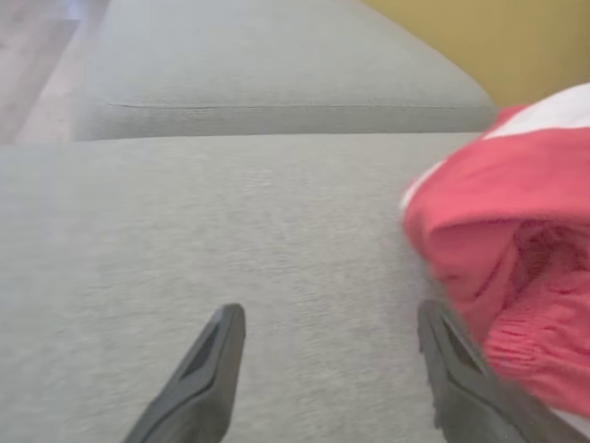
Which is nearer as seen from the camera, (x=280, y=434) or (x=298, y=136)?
(x=280, y=434)

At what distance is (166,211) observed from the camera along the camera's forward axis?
256mm

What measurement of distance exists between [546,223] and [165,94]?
457 millimetres

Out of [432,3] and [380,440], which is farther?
[432,3]

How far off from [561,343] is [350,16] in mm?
796

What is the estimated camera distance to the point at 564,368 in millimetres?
129

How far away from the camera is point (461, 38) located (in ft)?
2.539

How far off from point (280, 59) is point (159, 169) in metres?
0.336

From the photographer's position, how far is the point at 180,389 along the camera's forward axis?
0.077 metres

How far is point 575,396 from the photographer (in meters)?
0.128

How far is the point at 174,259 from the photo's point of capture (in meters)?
0.220

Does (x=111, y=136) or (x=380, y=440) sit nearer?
(x=380, y=440)

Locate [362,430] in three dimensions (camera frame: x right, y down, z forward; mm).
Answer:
(24, 75, 149)

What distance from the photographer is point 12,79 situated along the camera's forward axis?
1.465m

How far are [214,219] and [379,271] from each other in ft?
0.316

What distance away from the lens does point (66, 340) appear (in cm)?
17.7

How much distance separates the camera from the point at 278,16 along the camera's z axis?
742mm

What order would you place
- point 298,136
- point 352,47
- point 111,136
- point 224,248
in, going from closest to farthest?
point 224,248 → point 298,136 → point 111,136 → point 352,47

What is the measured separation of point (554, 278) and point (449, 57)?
2.490 ft

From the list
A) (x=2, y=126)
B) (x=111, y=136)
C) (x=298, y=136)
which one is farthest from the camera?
(x=2, y=126)

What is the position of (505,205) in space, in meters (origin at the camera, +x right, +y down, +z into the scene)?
(0.070, -0.005, 0.142)

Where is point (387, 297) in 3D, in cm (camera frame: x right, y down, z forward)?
(4.4, 3.6, 20.3)

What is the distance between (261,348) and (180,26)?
603mm
